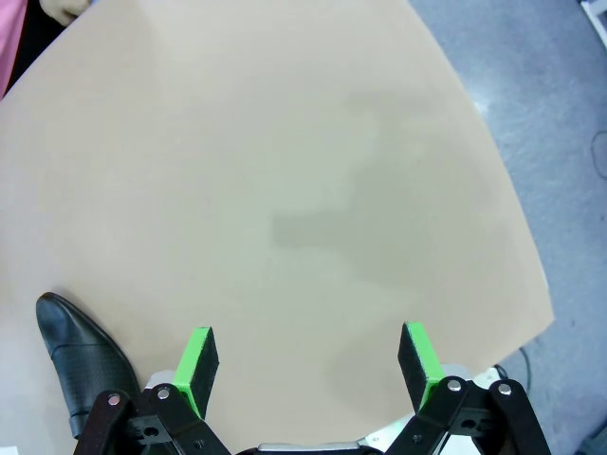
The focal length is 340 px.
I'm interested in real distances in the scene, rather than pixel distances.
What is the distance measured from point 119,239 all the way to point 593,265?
5.833 ft

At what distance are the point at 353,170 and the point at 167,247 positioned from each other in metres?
0.193

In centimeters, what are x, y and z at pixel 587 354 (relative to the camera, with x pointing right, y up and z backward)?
(146.7, -61.9, -126.4)

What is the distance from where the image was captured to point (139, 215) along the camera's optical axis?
0.318 meters

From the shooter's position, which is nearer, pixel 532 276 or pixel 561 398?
pixel 532 276

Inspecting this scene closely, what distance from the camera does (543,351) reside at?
1.268 meters

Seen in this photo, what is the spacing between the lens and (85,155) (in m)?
0.309

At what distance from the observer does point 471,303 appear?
1.059 ft

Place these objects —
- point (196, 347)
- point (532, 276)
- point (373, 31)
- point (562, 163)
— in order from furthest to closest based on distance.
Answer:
point (562, 163) → point (532, 276) → point (373, 31) → point (196, 347)

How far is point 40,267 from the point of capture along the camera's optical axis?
1.089ft

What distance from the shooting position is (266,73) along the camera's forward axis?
11.50 inches

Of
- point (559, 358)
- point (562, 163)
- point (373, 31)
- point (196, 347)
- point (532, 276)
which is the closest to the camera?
point (196, 347)

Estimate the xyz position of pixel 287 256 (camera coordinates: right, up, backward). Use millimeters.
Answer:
(-15, -21, -320)

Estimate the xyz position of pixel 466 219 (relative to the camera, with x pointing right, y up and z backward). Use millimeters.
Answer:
(157, 14, -309)

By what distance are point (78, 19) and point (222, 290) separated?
0.358 meters

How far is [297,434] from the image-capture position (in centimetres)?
35.5

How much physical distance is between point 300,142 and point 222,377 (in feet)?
0.838

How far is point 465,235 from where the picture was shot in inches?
12.25

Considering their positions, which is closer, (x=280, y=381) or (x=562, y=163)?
(x=280, y=381)

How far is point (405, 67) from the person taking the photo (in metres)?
0.287

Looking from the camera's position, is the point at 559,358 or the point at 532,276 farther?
the point at 559,358

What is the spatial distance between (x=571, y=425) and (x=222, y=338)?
216.8 cm

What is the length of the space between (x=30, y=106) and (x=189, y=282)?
0.295 metres
